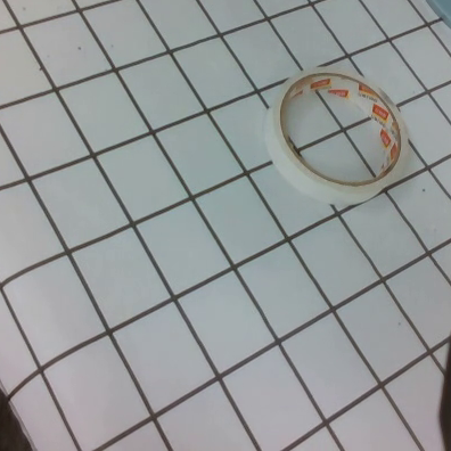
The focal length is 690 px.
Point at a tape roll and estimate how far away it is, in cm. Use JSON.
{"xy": [331, 81], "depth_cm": 43.8}
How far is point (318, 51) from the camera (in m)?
0.458
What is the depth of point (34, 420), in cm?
32.3
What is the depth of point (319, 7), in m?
0.474
